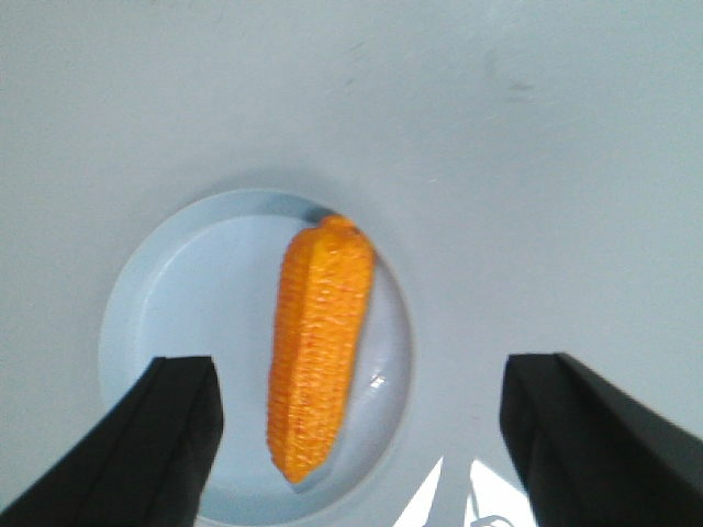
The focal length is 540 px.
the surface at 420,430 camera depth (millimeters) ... 297
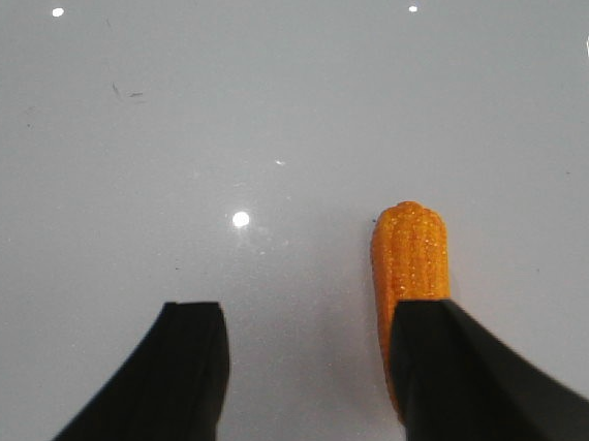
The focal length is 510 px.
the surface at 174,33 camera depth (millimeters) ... 485
